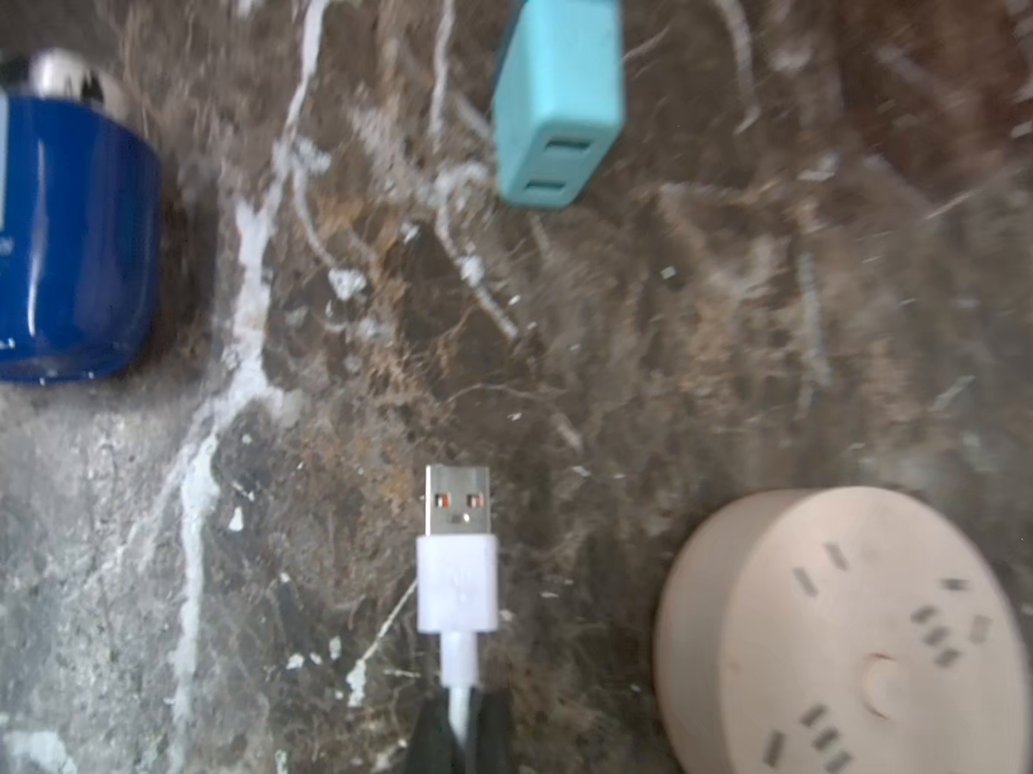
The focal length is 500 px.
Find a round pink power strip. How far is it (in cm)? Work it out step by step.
Location: (842, 661)
Edges: (656, 688), (1029, 688)
Apparent size = 1029 - 656 = 373 px
Real size: about 10.6 cm
Depth = focal length * real size / apparent size = 500 * 10.6 / 373 = 14.2 cm
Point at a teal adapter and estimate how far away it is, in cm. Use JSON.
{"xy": [560, 53], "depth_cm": 12.9}
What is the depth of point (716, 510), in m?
0.164
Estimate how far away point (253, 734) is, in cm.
12.9
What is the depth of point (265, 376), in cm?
14.2
